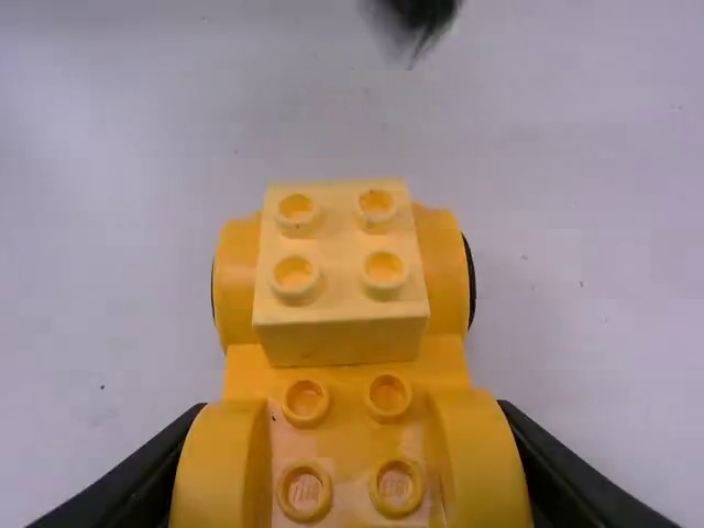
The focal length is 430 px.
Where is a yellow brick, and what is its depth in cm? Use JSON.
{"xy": [341, 296], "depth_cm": 7.9}
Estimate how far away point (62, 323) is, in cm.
12.1
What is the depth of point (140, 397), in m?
0.108
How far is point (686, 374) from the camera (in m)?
0.110
